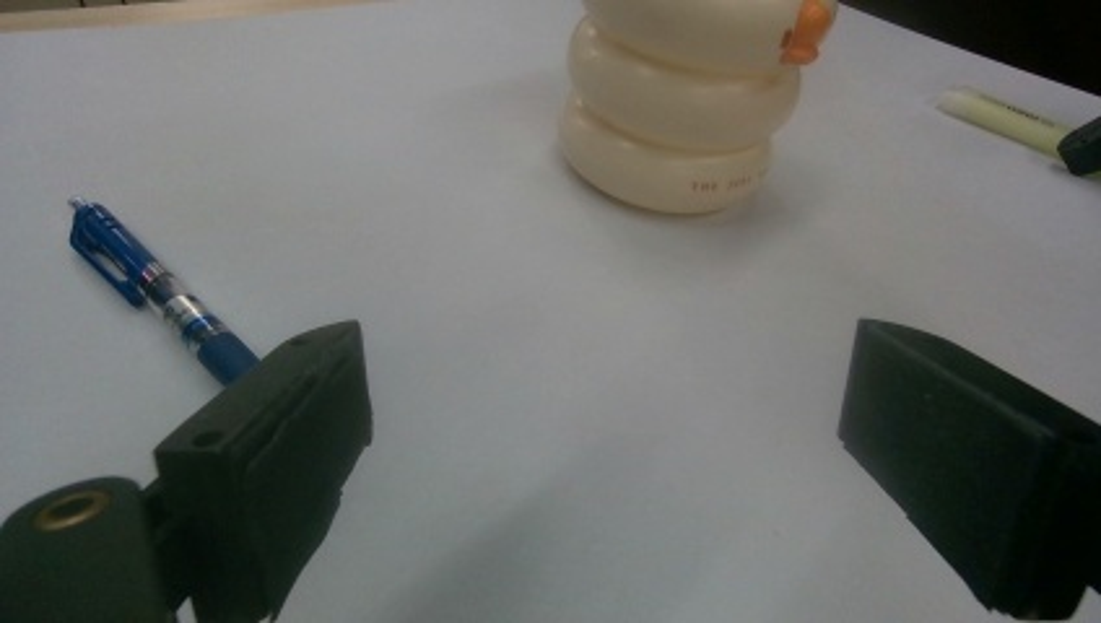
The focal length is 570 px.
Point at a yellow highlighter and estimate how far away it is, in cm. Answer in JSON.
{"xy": [1003, 110], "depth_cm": 37.2}
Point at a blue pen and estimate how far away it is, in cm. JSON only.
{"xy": [159, 284], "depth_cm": 18.0}
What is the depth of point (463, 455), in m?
0.160
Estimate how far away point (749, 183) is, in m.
0.250
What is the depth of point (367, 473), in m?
0.152
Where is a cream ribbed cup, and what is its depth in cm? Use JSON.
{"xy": [681, 118], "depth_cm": 21.7}
